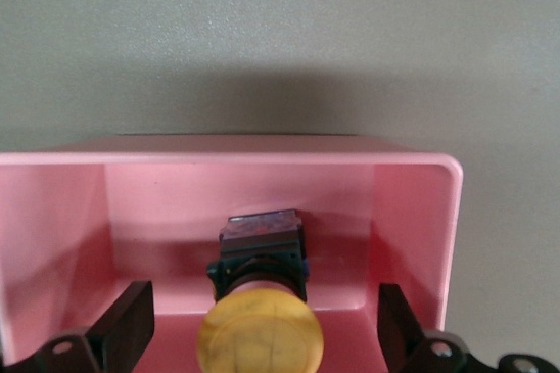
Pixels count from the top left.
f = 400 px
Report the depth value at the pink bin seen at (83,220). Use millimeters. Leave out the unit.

161

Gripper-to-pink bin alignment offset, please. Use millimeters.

76 left and 31 up

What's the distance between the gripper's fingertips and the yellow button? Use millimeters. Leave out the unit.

50

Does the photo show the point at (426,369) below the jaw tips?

yes

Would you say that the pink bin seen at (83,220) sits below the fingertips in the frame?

no

